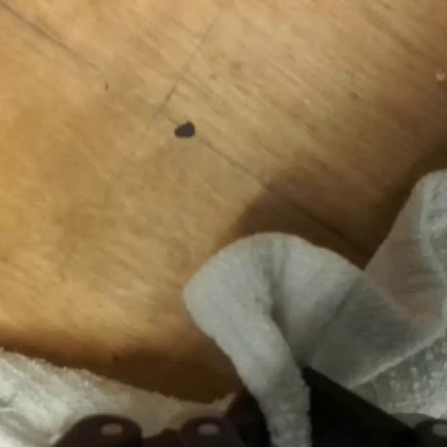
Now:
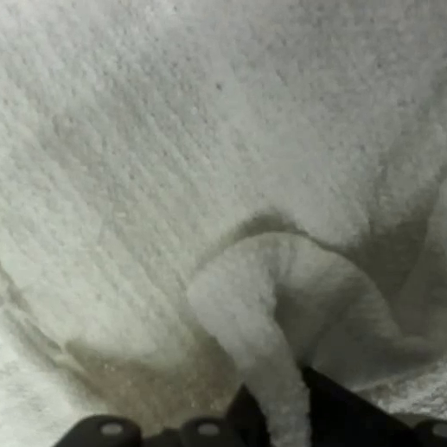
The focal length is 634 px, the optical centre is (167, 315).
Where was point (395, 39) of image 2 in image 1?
out of view
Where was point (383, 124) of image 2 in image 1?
out of view
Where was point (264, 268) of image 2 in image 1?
moved
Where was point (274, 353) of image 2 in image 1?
moved
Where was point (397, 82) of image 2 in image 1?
out of view
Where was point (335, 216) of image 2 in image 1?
out of view
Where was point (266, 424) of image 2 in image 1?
on the gripper
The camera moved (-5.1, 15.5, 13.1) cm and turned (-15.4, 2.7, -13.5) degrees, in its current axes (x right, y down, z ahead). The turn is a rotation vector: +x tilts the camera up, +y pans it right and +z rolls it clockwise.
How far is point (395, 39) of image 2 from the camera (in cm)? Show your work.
In image 1: out of view, so can't triangulate
Depth by eye ≈ 15.8 cm
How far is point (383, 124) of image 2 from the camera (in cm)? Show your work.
In image 1: out of view, so can't triangulate
Depth by eye ≈ 16.6 cm
